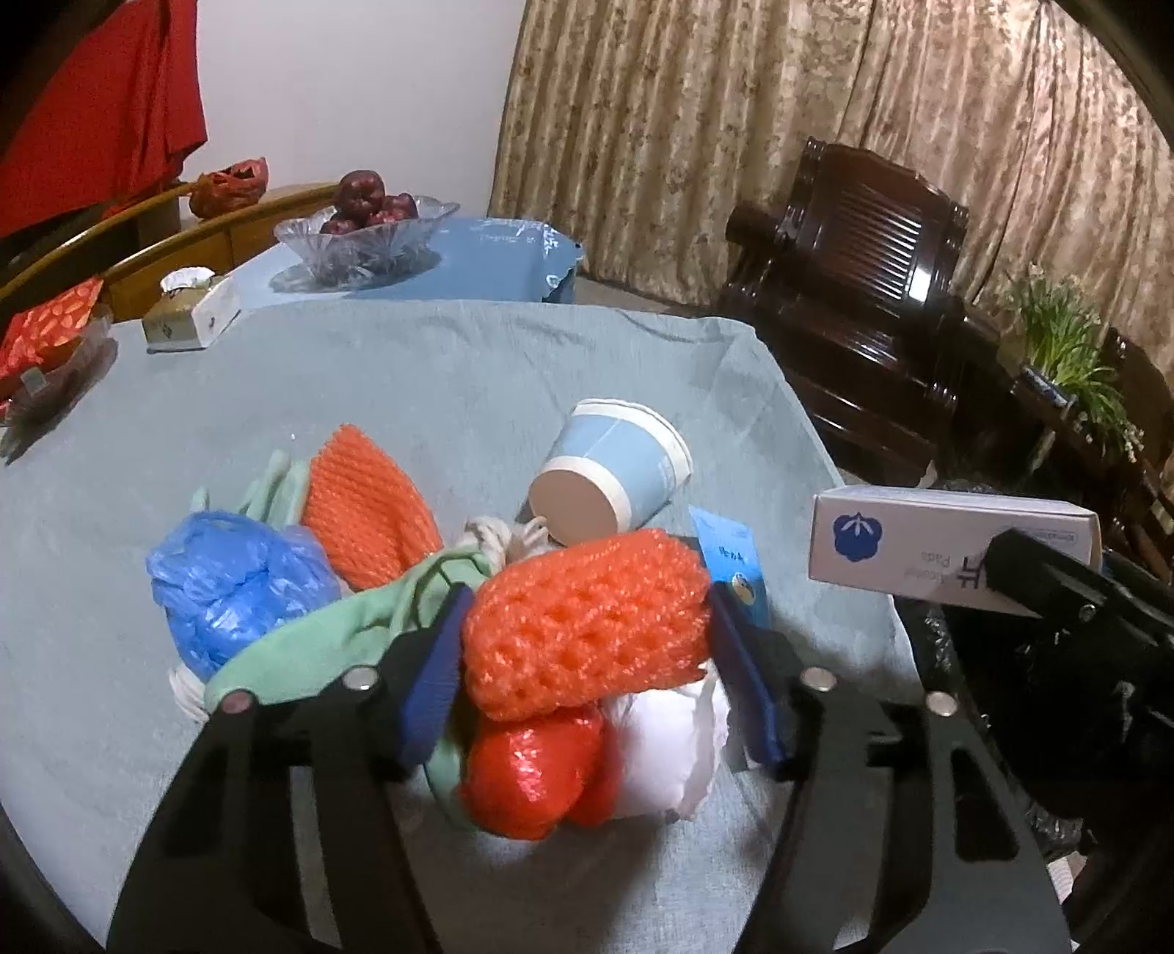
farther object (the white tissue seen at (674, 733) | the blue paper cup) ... blue paper cup
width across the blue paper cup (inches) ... 3.5
